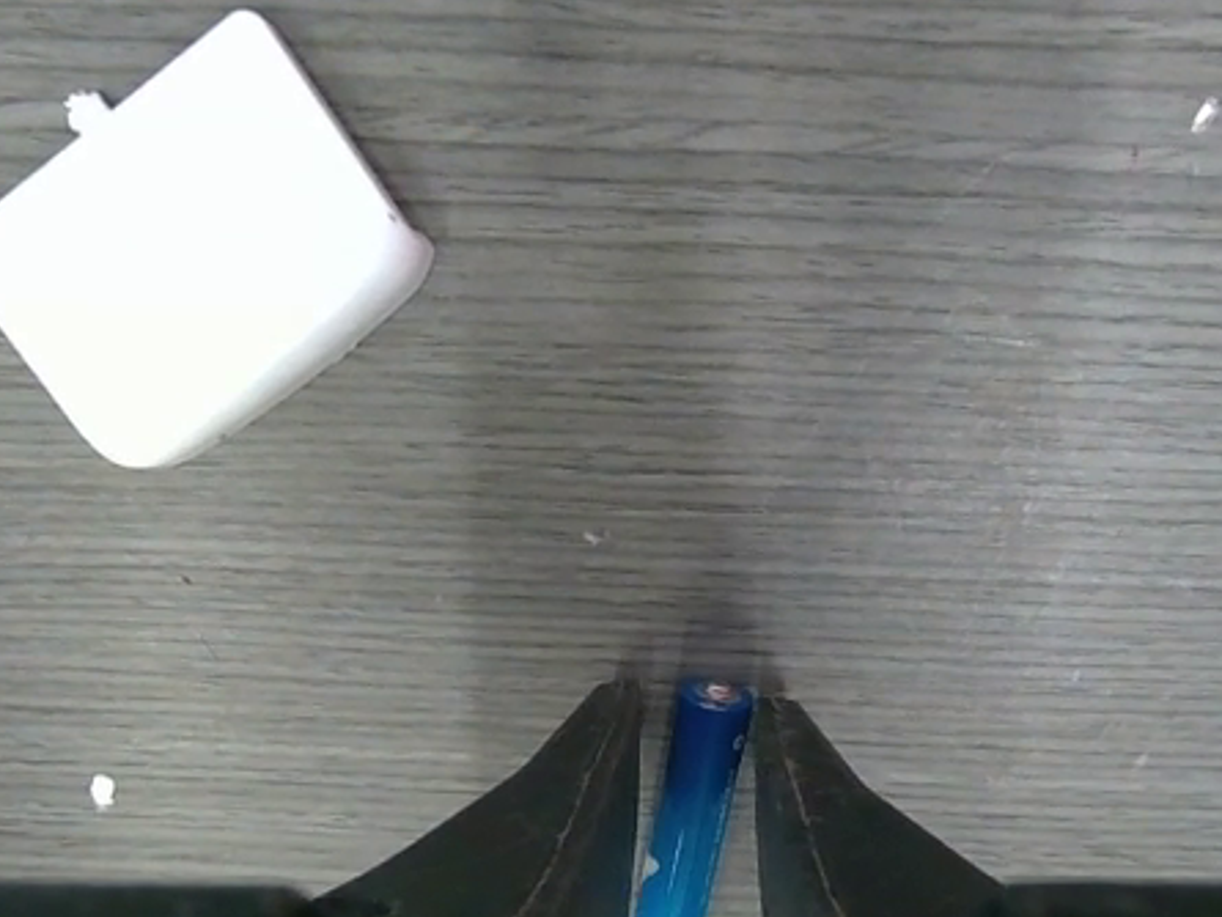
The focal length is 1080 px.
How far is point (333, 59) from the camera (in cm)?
12.5
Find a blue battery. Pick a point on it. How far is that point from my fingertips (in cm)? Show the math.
Where the fingertips would meet: at (692, 719), depth ≈ 14.9 cm
Blue battery: at (712, 720), depth ≈ 14.6 cm
Forward = object depth - fingertip depth = 14.6 - 14.9 = -0.3 cm
Right of the fingertips ≈ 0.3 cm
Down from the fingertips ≈ 0.0 cm
Distance = sqrt(forward^2 + right^2 + down^2) = sqrt((-0.3)^2 + 0.3^2 + 0.0^2) = 0.4 cm
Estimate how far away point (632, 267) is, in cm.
13.3
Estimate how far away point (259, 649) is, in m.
0.148
